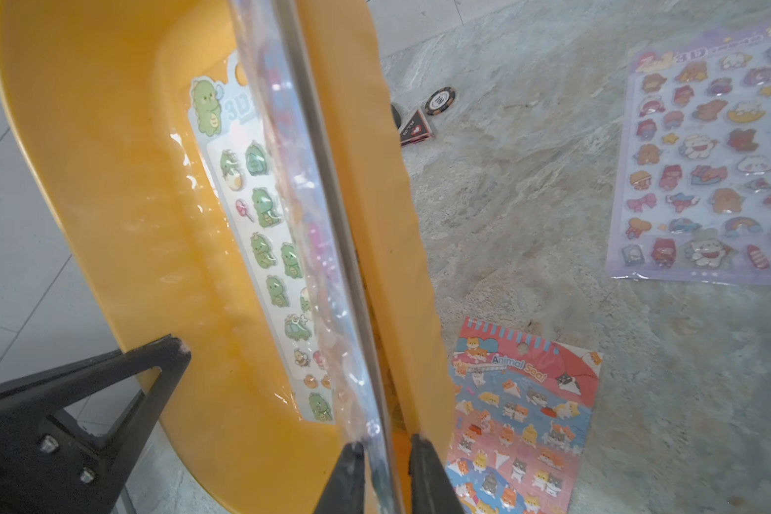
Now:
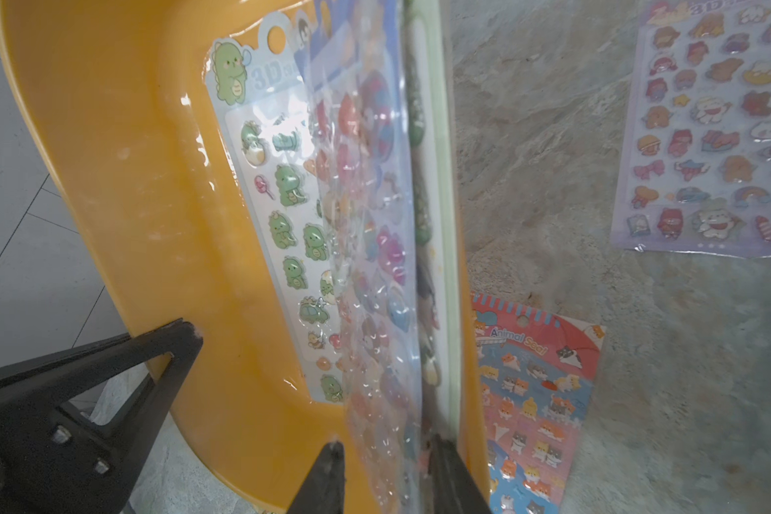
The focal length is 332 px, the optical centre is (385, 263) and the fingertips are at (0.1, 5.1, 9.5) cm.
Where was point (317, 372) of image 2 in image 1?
[304, 390]
